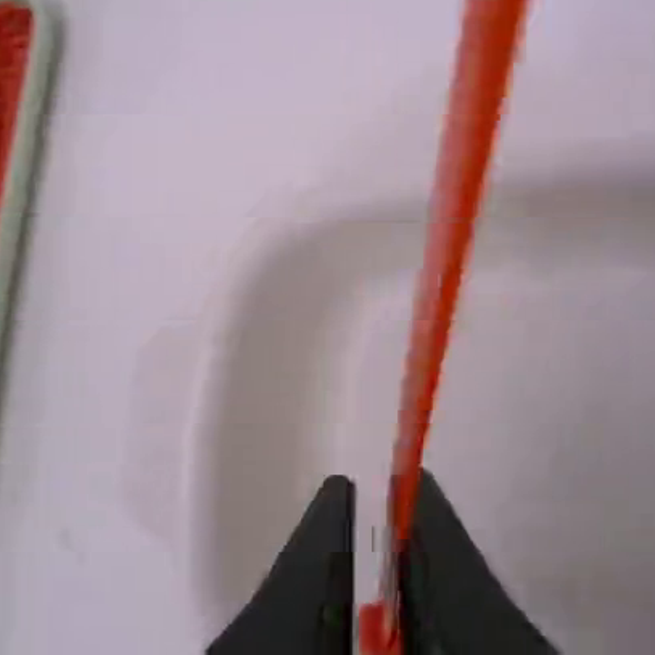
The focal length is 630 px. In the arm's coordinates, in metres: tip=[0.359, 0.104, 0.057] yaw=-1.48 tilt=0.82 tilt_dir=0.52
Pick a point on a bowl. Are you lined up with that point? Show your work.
Bowl: at (261, 416)
Where the gripper would land if lowered straight down: (514, 480)
Offset right in the picture: about -0.069 m
Offset up in the picture: about 0.018 m
Picture right, in the arm's axes = (cos(yaw), sin(yaw)) = (cos(-1.48), sin(-1.48)) = (0.091, -0.996)
Picture up, in the arm's axes = (-sin(yaw), cos(yaw)) = (0.996, 0.091)
Move = offset right * picture right + offset up * picture up = -0.069 * (0.091, -0.996) + 0.018 * (0.996, 0.091) = (0.012, 0.070) m
Target = tip + move = (0.359, 0.104) + (0.012, 0.070) = (0.371, 0.174) m
Length of the move = sqrt(0.012^2 + 0.070^2) = 0.071 m
Lined up (within 0.02 m)? 0.071 >= 0.02, so no
